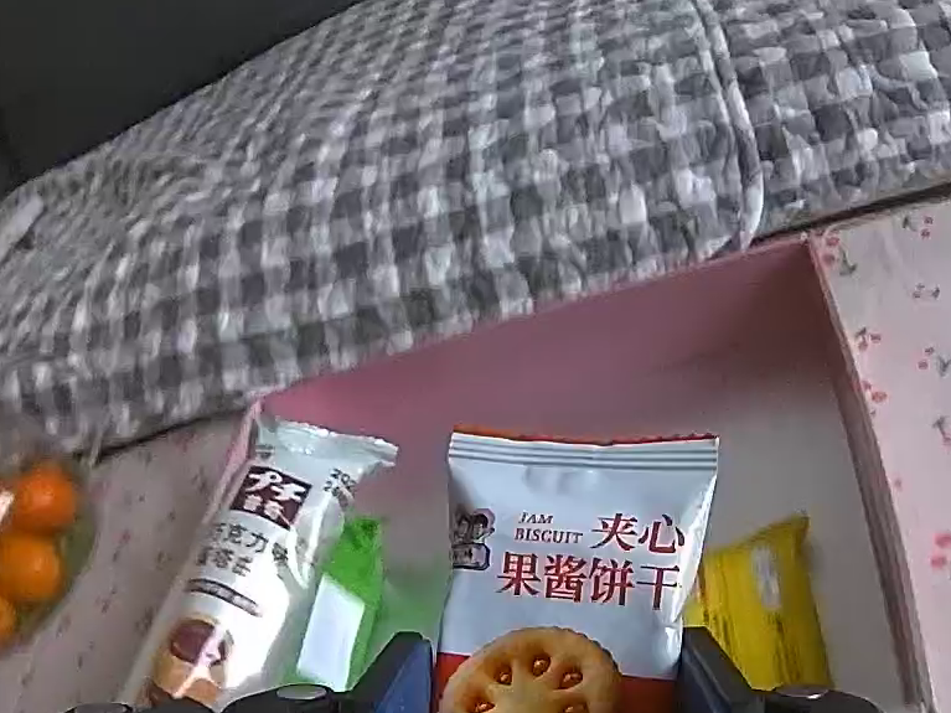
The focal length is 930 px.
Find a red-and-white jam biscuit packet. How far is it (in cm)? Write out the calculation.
Location: (567, 626)
Edge pixels: (441, 623), (678, 647)
Apparent size = √((678 - 441)² + (647 - 623)²) = 238 px
Physical size ≈ 3.8 cm
Distance from the camera = focal length · physical size / apparent size = 930 · 3.8 / 238 = 14.8 cm
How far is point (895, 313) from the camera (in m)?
0.350
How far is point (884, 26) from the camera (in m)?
0.387
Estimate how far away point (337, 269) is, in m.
0.444
